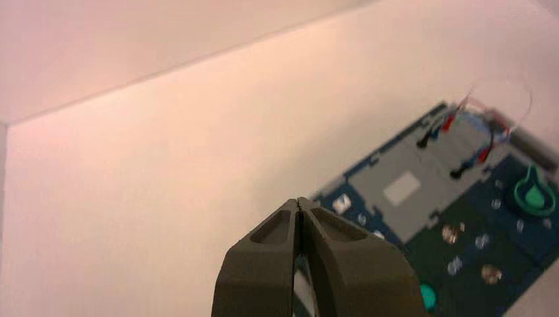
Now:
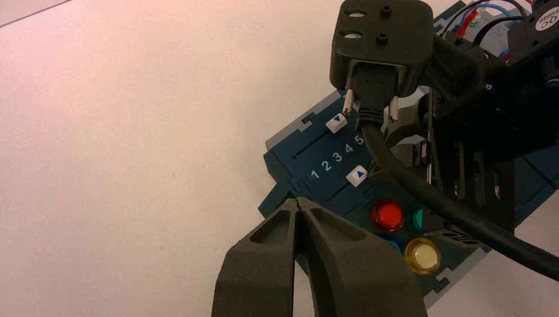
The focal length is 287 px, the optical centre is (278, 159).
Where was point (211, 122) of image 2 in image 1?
[230, 196]
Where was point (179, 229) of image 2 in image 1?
[195, 297]
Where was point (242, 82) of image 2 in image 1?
[258, 161]
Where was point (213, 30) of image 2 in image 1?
[236, 115]
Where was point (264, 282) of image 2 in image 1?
on the gripper
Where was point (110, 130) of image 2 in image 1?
[140, 200]
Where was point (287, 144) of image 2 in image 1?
hidden
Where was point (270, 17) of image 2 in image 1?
[284, 106]
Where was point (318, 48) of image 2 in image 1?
[325, 133]
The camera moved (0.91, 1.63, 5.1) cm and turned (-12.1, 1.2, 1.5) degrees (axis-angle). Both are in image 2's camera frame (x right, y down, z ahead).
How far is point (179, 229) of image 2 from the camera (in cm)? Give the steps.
In image 1: (195, 297)
Lens distortion: small
With the camera's turn undone = (195, 297) rotated by (12.1, -1.2, -1.5) degrees = (197, 231)
Shift in x = 197 − 179 = 18 px
Pixels from centre = 197 − 278 = -81 px
Depth = (focal length × move right − pixels from centre × move ahead) / shift = (287 × 0.91 − (-81) × 5.1) / 18 = (261.17 − (-413.1)) / 18 = 674.27 / 18 = 37.5 cm
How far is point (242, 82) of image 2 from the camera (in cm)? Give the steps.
In image 1: (258, 161)
Lens distortion: small
With the camera's turn undone = (258, 161) rotated by (12.1, -1.2, -1.5) degrees = (251, 100)
Shift in y = 100 − 82 = 18 px
Pixels from centre = 100 − 159 = -59 px
Depth = (focal length × move down − pixels from centre × move ahead) / shift = (287 × 1.63 − (-59) × 5.1) / 18 = (467.81 − (-300.9)) / 18 = 768.71 / 18 = 42.7 cm
